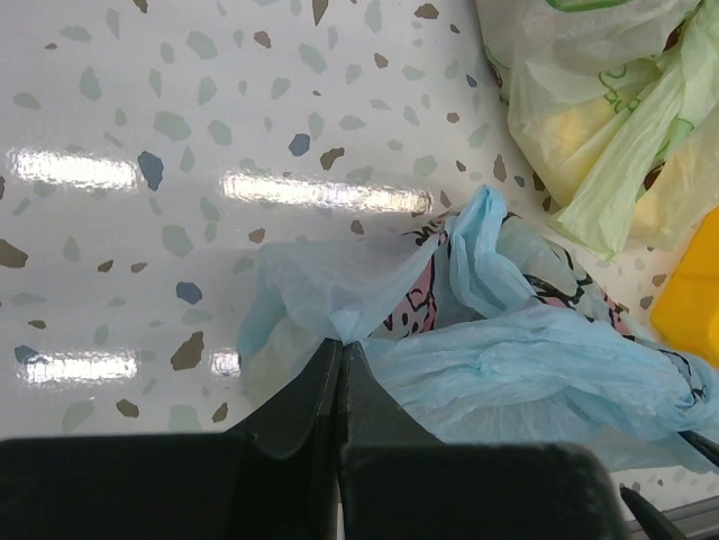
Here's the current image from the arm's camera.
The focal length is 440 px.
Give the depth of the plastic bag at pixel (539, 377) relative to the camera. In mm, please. 197 mm
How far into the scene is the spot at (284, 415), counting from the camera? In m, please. 0.081 m
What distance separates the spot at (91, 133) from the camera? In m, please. 0.235 m
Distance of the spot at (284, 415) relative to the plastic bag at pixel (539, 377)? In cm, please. 15.0 cm
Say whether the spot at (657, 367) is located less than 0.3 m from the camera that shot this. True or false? True
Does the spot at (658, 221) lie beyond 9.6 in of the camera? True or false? True
